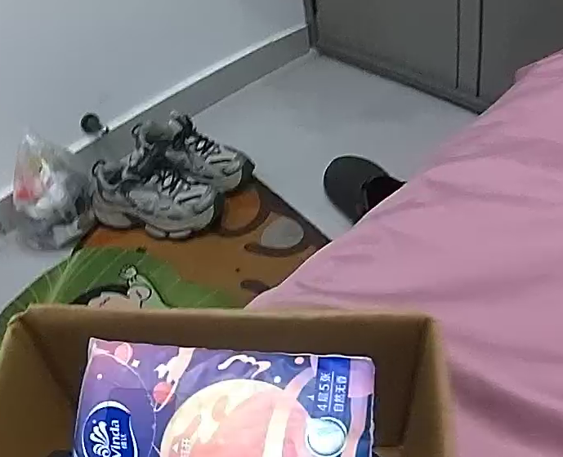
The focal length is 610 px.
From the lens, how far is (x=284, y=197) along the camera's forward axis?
1.15 metres

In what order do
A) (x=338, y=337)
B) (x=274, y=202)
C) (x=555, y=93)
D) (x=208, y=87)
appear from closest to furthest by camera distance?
1. (x=338, y=337)
2. (x=555, y=93)
3. (x=274, y=202)
4. (x=208, y=87)

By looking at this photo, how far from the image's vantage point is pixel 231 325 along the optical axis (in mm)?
211

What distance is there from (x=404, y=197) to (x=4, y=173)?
3.266 ft

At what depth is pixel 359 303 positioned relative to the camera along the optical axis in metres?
0.32

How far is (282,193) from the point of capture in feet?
3.81

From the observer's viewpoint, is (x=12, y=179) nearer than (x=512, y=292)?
No

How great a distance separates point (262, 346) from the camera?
217 millimetres

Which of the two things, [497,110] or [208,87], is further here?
[208,87]

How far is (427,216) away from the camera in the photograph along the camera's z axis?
1.199 feet

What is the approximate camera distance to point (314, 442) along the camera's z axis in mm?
119

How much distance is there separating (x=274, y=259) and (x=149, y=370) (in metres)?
0.89

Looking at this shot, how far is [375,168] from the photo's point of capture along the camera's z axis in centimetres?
106.0

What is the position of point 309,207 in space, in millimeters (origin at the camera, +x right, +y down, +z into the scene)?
(51, -39, 1117)

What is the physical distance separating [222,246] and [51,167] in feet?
1.14

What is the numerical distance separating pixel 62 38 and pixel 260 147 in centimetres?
46.7

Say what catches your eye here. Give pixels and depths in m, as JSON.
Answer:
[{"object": "cardboard box", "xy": [431, 399], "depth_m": 0.186}]

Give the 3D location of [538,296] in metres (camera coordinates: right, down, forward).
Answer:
(0.140, 0.033, 0.310)
